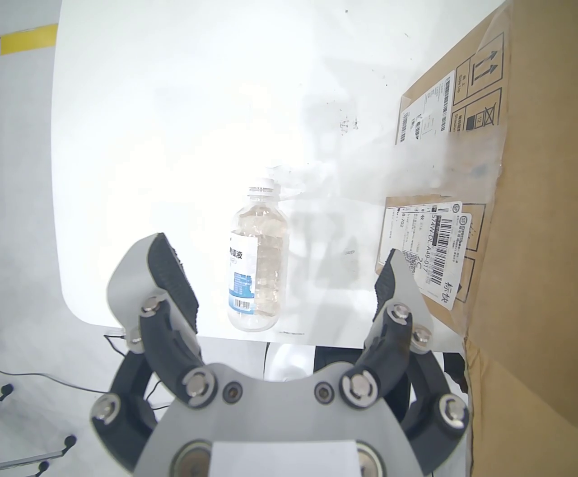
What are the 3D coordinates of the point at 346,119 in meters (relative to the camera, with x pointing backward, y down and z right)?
(-0.274, -0.156, 0.084)

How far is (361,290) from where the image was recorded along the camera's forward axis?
0.311 metres

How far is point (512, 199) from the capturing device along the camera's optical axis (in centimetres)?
11.8

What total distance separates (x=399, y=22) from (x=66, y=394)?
188.9 centimetres

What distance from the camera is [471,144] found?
0.150 meters

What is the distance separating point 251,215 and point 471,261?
199 mm

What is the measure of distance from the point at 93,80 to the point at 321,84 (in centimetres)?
30.5

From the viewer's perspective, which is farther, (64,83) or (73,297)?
(73,297)

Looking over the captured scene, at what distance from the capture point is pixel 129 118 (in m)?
0.275

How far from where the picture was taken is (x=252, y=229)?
23.6 cm

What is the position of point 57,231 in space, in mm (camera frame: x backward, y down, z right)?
(-304, -14, -336)

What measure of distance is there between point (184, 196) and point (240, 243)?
4.82 inches

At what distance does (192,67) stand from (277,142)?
0.144 metres

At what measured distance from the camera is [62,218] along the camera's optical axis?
300mm

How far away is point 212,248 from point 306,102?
0.230 m

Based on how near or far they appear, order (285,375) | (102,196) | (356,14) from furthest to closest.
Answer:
(285,375), (102,196), (356,14)

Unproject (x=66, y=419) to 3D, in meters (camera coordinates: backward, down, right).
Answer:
(-1.071, 1.013, -1.217)

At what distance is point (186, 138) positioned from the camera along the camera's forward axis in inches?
11.01

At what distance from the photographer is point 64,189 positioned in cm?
29.3

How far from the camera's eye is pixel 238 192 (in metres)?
0.291

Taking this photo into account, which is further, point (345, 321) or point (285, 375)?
point (285, 375)

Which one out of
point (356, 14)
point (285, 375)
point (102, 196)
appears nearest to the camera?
point (356, 14)
